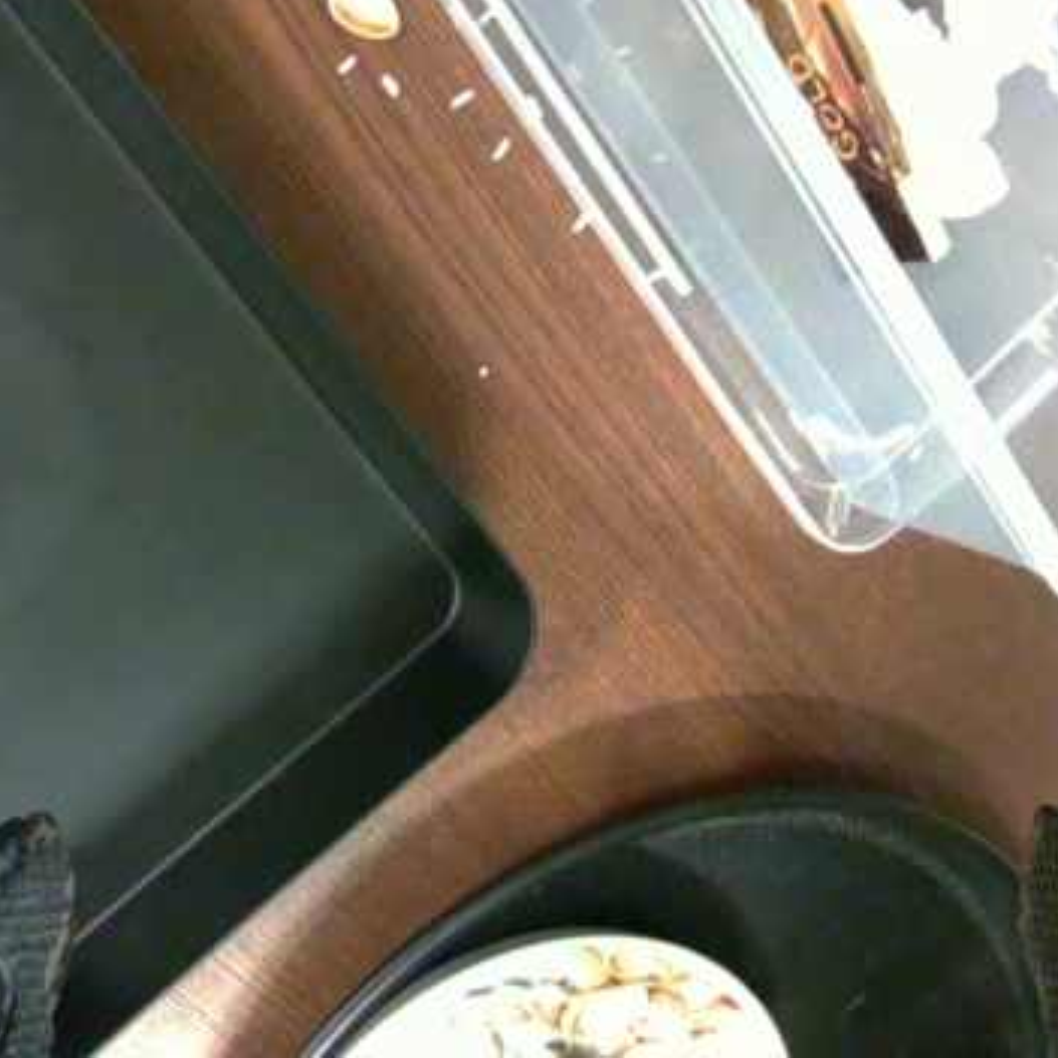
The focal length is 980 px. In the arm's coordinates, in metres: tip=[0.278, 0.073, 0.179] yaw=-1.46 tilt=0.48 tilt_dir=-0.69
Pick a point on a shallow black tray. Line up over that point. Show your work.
Shallow black tray: pixel (40, 550)
Where the gripper would land: (311, 551)
Offset right in the image ≈ -0.068 m
Offset up in the image ≈ 0.004 m
Image right, in the arm's axes = (cos(yaw), sin(yaw)) = (cos(-1.46), sin(-1.46)) = (0.111, -0.994)
Image up, in the arm's axes = (-sin(yaw), cos(yaw)) = (0.994, 0.111)
Move = offset right * image right + offset up * image up = -0.068 * (0.111, -0.994) + 0.004 * (0.994, 0.111) = (-0.004, 0.068) m
New position = tip + move = (0.278, 0.073) + (-0.004, 0.068) = (0.274, 0.141) m
Length of the move = sqrt((-0.004)^2 + 0.068^2) = 0.068 m
Lined up to begin with (within 0.02 m)? 0.068 >= 0.02, so no
